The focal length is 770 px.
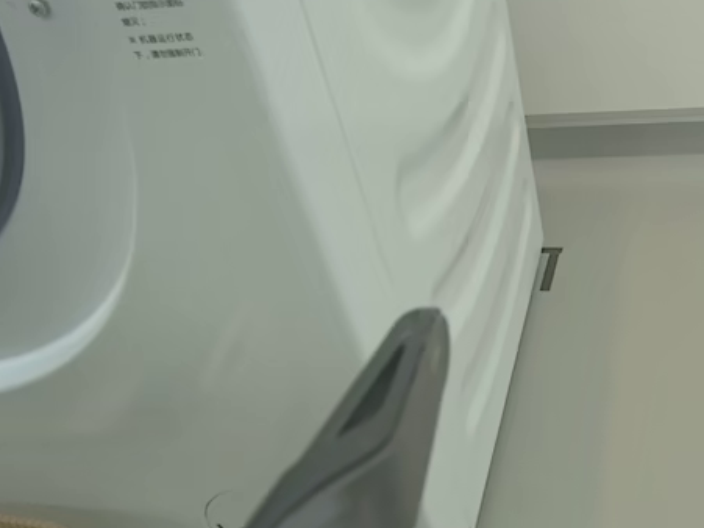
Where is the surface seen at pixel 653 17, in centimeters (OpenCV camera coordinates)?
(34.7, -29.7, 87.8)

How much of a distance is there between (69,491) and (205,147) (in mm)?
325

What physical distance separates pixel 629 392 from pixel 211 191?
463 millimetres

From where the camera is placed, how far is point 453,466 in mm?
543

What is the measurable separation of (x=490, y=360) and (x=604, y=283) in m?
0.26

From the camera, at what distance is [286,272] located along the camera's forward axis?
407 millimetres

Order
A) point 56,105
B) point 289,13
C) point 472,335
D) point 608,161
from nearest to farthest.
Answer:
point 289,13, point 56,105, point 472,335, point 608,161

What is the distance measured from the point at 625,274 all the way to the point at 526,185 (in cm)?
15.6

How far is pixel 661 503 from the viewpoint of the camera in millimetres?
578

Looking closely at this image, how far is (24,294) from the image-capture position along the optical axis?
502 mm

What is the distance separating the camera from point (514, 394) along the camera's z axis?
737 mm

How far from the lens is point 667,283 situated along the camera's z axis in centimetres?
81.1

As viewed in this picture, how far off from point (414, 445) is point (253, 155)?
290 millimetres

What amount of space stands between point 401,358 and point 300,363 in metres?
0.35

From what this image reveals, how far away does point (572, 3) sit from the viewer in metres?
0.90

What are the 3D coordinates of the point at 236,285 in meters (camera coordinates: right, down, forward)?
(-0.058, 0.011, 0.422)

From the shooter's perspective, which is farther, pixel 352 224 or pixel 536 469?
pixel 536 469

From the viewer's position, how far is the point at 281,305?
0.42m

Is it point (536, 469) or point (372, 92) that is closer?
point (372, 92)

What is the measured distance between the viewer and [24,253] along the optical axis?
483 mm

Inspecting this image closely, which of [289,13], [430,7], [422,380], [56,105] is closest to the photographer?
[422,380]

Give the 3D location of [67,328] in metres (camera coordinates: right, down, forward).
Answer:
(-0.160, 0.038, 0.500)

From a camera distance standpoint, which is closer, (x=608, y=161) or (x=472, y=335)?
(x=472, y=335)
